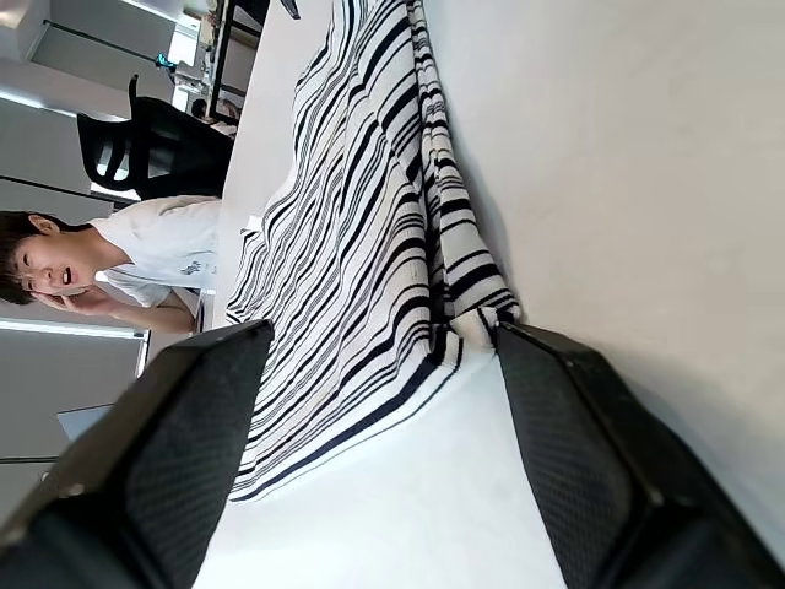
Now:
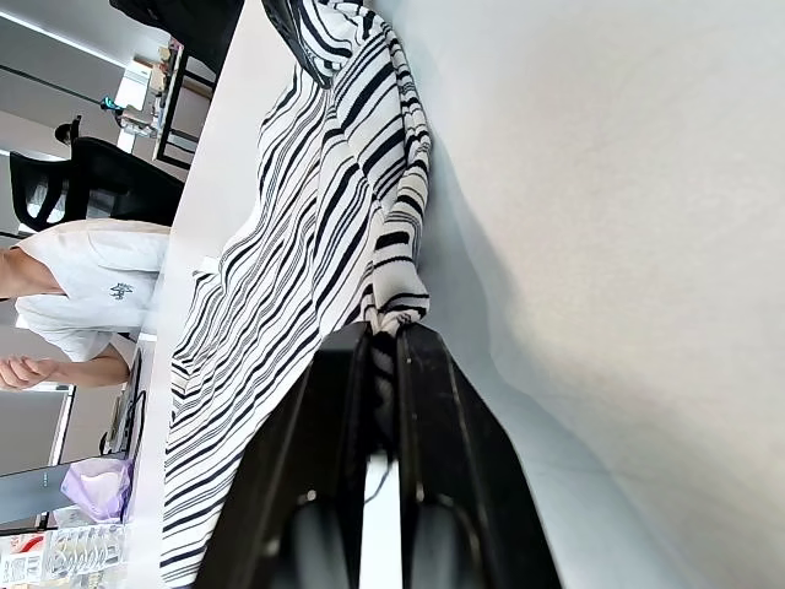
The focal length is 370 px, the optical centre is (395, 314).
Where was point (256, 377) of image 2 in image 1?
[295, 324]
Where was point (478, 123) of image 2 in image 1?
[490, 85]
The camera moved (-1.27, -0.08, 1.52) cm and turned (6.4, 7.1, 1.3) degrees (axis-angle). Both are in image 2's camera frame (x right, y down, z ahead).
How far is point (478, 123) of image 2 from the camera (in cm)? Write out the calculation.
In image 1: (490, 85)
Lens distortion: small
With the camera's turn undone = (490, 85) rotated by (-6.4, -7.1, -1.3) degrees = (434, 141)
Disparity in x = 434 - 478 = -44 px
Pixels from centre = 434 - 395 = 39 px
Depth = (focal length * move right - pixels from centre * move ahead) / disparity = (370 * (-1.27) - 39 * 1.52) / (-44) = (-469.9 - 59.28) / (-44) = -529.18 / (-44) = 12.0 cm
